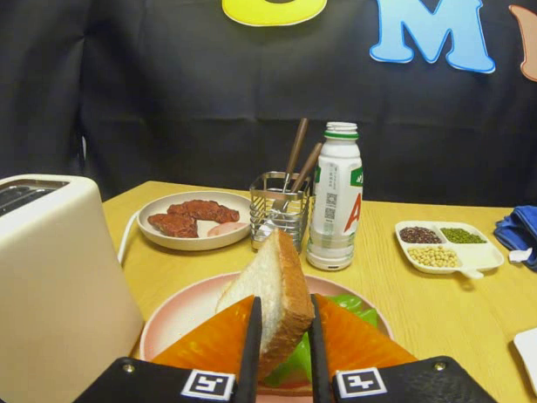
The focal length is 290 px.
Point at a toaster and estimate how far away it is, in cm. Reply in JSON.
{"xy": [59, 303], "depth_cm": 11.0}
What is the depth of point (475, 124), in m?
0.619
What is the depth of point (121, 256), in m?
0.325
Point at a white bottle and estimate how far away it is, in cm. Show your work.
Location: (338, 175)
Endpoints: (314, 193), (361, 198)
Size in the image = √((361 − 314)² + (198 − 193)²) = 47 px
Actual size ≈ 5.7 cm
Distance from the camera = focal length × actual size ÷ size in the image = 290 × 5.7 ÷ 47 = 35.2 cm
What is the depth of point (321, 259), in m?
0.357
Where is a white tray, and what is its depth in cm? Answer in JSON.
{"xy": [482, 258], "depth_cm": 33.6}
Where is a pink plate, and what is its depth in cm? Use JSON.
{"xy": [184, 303], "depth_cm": 23.1}
